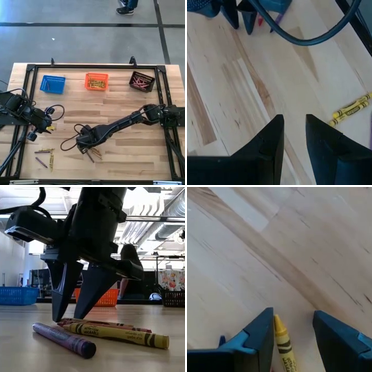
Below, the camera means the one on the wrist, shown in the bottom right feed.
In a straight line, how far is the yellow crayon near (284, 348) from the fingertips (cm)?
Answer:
2.1 centimetres
